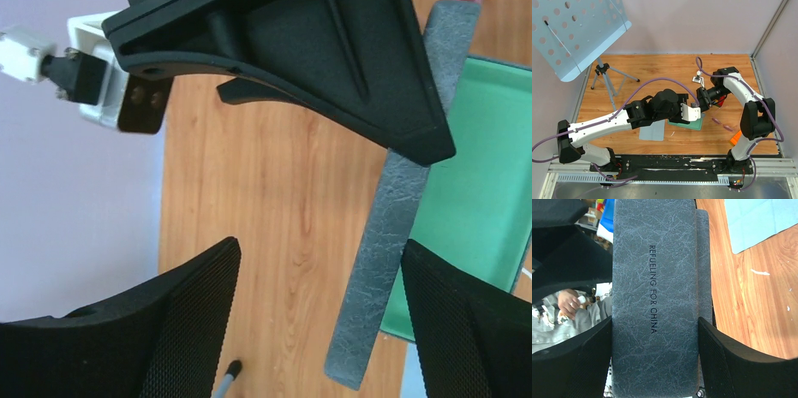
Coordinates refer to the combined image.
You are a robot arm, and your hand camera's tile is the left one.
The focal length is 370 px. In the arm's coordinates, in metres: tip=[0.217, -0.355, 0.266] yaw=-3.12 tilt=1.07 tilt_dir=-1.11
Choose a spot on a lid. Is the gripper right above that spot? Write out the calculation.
Lid: at (386, 210)
Spot straight below the gripper: (483, 228)
Error right in the image ≈ 0.027 m (measured in the arm's xy plane; from this camera angle, the point appears left of the landing spot)
Error up in the image ≈ 0.013 m
Image right, in the arm's axes = (cos(yaw), sin(yaw)) = (cos(-3.12), sin(-3.12)) = (-1.000, -0.022)
Image up, in the arm's axes = (-sin(yaw), cos(yaw)) = (0.022, -1.000)
Move = error right × image right + error up × image up = 0.027 × (-1.000, -0.022) + 0.013 × (0.022, -1.000) = (-0.027, -0.014) m
Goal = tip + move = (0.217, -0.355) + (-0.027, -0.014) = (0.190, -0.369) m
Distance to move = √((-0.027)² + (-0.014)²) = 0.030 m
Lined up (within 0.02 m)? 0.030 ≥ 0.02, so no
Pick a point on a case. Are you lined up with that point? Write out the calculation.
Case: at (480, 175)
Spot straight below the gripper: (483, 228)
Error right in the image ≈ 0.036 m
Error up in the image ≈ 0.034 m
Image right, in the arm's axes = (cos(yaw), sin(yaw)) = (cos(-3.12), sin(-3.12)) = (-1.000, -0.022)
Image up, in the arm's axes = (-sin(yaw), cos(yaw)) = (0.022, -1.000)
Move = error right × image right + error up × image up = 0.036 × (-1.000, -0.022) + 0.034 × (0.022, -1.000) = (-0.035, -0.035) m
Goal = tip + move = (0.217, -0.355) + (-0.035, -0.035) = (0.182, -0.390) m
Distance to move = √((-0.035)² + (-0.035)²) = 0.049 m
Lined up (within 0.02 m)? 0.049 ≥ 0.02, so no
